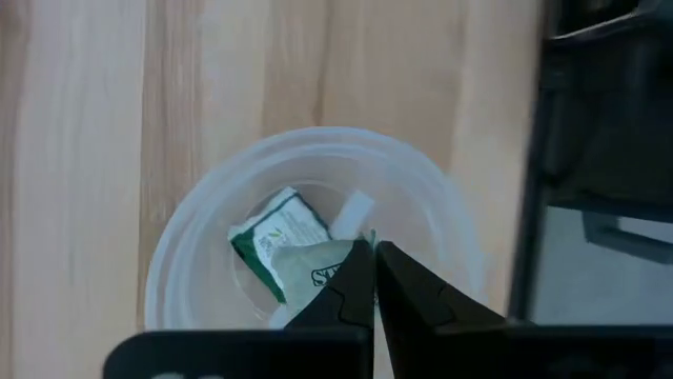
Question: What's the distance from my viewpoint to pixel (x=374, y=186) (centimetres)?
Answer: 15.9cm, roughly.

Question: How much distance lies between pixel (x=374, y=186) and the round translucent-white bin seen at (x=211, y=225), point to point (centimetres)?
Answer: About 7.4cm apart.

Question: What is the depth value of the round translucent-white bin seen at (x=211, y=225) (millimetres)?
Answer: About 143mm.

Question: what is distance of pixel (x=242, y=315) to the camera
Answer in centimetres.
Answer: It's 15.1cm away.

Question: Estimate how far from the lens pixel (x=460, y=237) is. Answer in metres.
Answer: It's about 0.173m away.

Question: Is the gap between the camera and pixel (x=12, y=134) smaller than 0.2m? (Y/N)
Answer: Y

